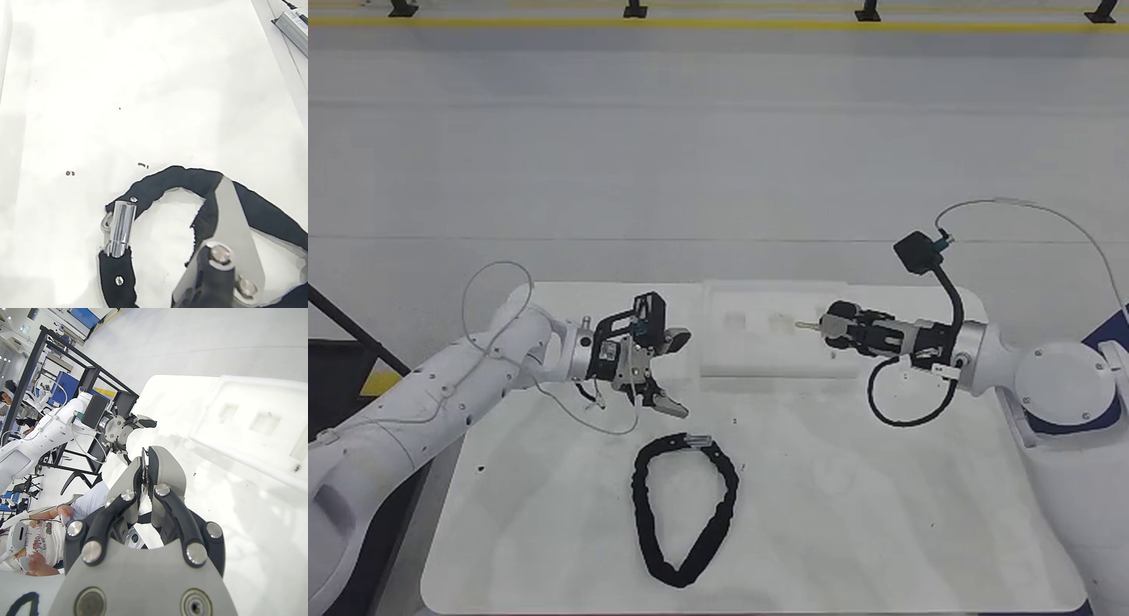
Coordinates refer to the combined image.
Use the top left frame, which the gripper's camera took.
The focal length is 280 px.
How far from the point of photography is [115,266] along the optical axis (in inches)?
9.62

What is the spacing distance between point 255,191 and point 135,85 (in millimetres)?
187

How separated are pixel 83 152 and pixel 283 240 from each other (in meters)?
0.22

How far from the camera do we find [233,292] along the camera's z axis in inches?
3.52

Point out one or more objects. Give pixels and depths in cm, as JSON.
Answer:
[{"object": "metal cylinder", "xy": [119, 227], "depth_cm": 24.7}, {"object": "lock", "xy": [117, 287], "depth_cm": 23.9}, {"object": "power brick", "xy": [303, 34], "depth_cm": 145.9}]

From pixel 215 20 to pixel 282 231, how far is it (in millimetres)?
322

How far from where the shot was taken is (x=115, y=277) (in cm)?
24.2

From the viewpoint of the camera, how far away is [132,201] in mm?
287

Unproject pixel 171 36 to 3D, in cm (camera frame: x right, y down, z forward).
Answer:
(2.5, -16.9, 43.3)

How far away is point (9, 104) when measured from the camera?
1.017 ft

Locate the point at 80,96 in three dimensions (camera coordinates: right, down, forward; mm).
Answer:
(-88, -71, 342)

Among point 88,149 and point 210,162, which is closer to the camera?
point 88,149

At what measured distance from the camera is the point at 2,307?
0.22 m

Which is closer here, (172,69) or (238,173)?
(238,173)

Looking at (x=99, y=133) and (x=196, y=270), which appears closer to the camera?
(x=196, y=270)

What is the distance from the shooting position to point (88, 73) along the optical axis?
0.36m

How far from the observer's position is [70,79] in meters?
0.35

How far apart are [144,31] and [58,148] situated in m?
0.23
